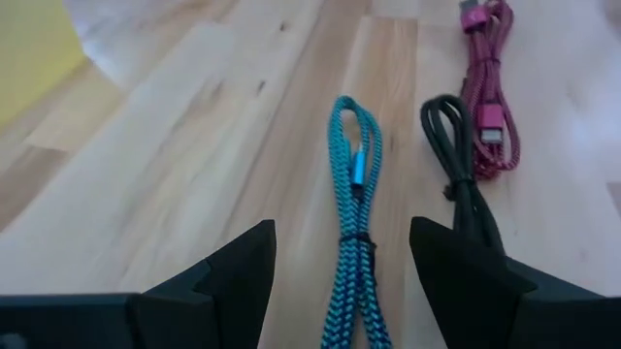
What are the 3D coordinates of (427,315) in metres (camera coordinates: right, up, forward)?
(0.040, -0.048, 0.109)

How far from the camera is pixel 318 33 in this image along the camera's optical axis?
0.778 ft

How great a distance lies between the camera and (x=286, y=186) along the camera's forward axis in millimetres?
147

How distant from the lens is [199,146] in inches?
6.55

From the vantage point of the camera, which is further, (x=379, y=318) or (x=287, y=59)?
(x=287, y=59)

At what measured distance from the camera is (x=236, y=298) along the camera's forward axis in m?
0.07

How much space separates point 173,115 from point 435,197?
5.91 inches

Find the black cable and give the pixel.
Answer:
(458, 166)

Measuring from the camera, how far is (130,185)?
0.15 meters

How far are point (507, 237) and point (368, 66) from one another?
5.26 inches

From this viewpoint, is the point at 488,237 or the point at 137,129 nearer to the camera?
the point at 488,237

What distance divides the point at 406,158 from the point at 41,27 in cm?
24.0

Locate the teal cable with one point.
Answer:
(353, 213)

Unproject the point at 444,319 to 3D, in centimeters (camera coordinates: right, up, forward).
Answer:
(3.5, -3.8, 8.4)

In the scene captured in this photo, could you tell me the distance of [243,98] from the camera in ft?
0.63

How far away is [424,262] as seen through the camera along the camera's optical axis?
0.09 m

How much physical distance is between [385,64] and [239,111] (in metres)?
0.10

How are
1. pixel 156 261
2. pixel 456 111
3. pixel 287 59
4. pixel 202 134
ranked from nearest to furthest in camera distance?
pixel 156 261, pixel 456 111, pixel 202 134, pixel 287 59

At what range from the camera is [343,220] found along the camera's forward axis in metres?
0.13

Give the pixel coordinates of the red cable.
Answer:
(490,97)
